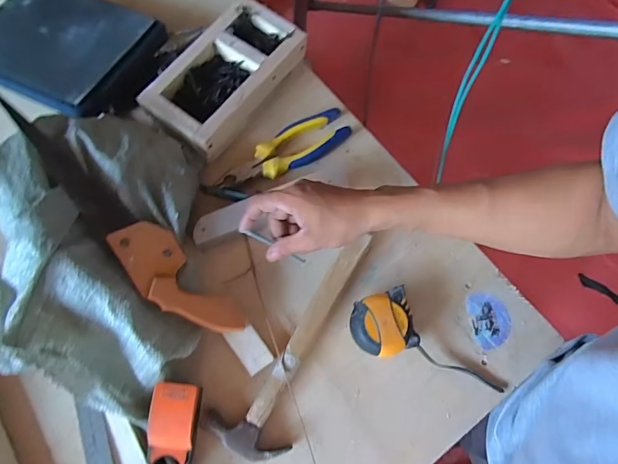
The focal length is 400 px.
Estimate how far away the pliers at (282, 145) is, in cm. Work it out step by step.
Edge pixels: (219, 182), (343, 114)
Real size parallel to the image plane ≈ 19.2 cm
Apparent size = √((343 − 219)² + (182 − 114)²) = 141 px
Distance = focal length × real size ÷ apparent size = 400 × 19.2 ÷ 141 = 54.5 cm
